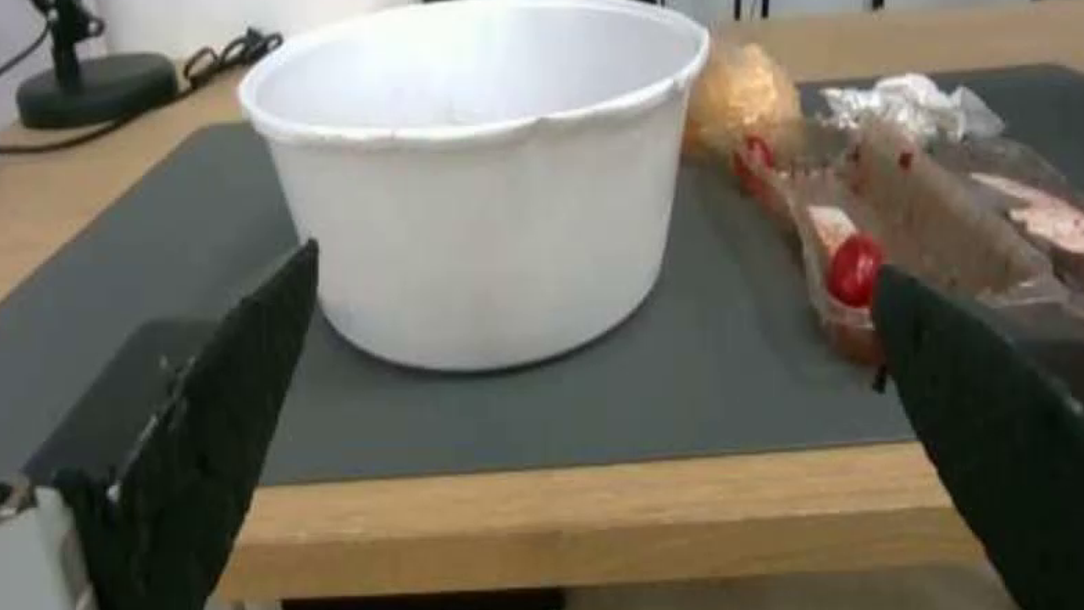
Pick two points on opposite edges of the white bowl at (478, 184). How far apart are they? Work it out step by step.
Actual size: about 17.9 cm
Edge pixels: (287, 203), (678, 165)
Apparent size = sqrt((678 - 287)^2 + (203 - 165)^2) = 393 px
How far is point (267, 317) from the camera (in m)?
0.104
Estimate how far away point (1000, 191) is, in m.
0.361
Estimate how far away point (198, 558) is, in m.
0.086
